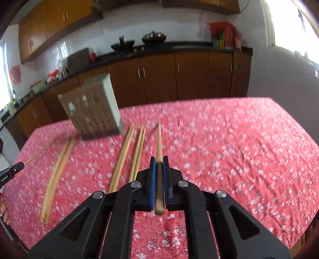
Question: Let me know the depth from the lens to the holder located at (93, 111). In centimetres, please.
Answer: Its depth is about 25.7 cm.

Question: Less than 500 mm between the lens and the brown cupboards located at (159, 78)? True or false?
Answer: false

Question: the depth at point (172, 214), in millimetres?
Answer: The camera is 149 mm from point (172, 214).

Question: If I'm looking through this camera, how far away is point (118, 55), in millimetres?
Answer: Close to 1244 mm.

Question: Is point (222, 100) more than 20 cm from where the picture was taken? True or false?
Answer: true

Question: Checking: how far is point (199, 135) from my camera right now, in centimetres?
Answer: Approximately 27.6 cm.

